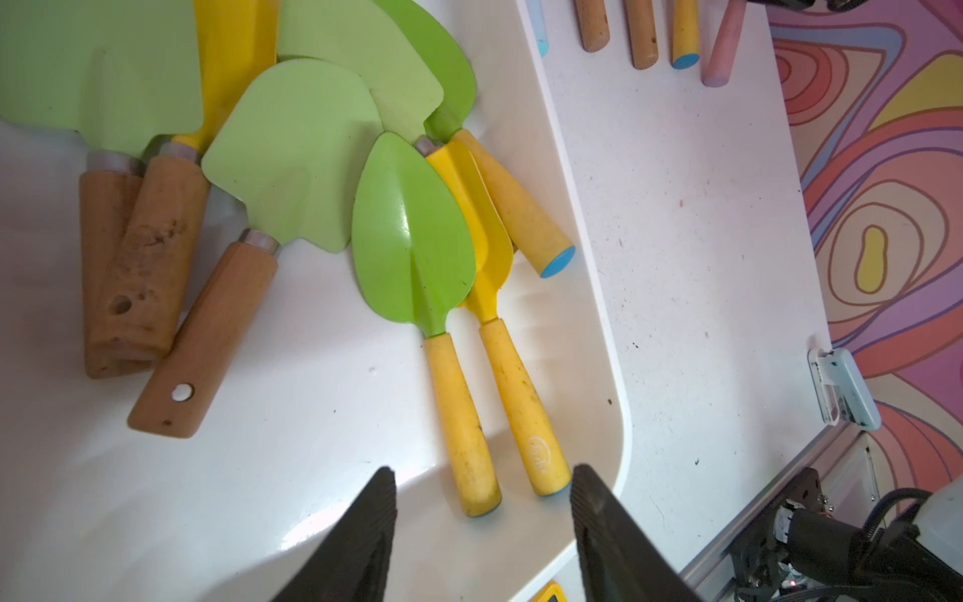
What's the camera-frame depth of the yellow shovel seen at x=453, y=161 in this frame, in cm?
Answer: 19.8
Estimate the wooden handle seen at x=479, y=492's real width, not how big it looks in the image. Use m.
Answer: 0.022
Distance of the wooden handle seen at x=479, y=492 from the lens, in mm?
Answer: 188
